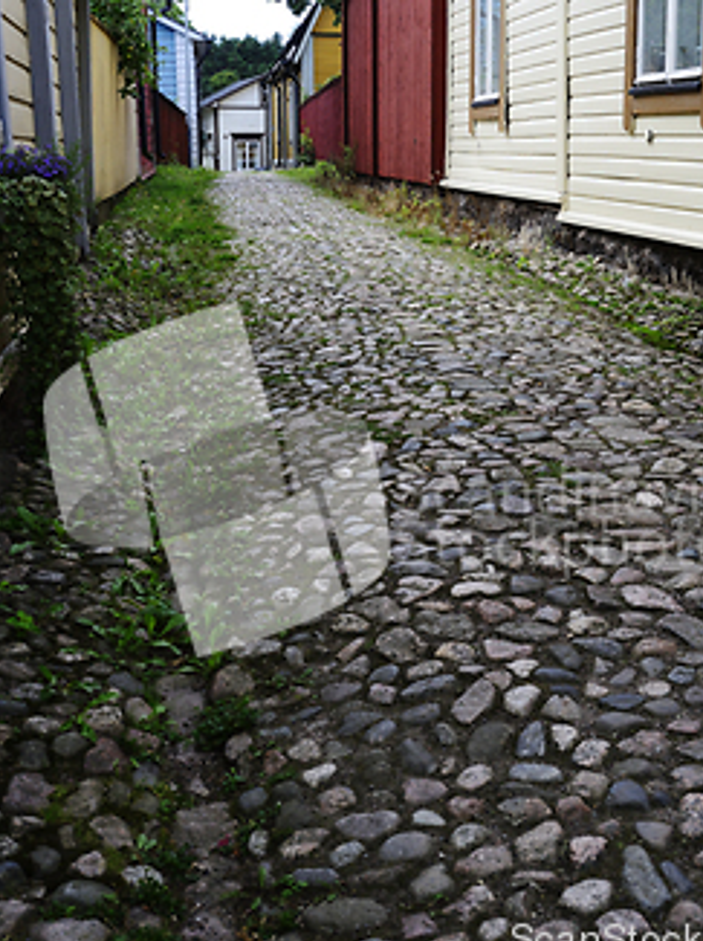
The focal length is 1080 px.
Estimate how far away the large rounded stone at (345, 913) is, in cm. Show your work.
Endpoints: (303, 915), (388, 915)
Real size ≈ 16.4 cm
Size in pixels = 388 - 303 = 85 px
Distance = focal length * real size / size in pixels = 1080 * 16.4 / 85 = 208.4 cm
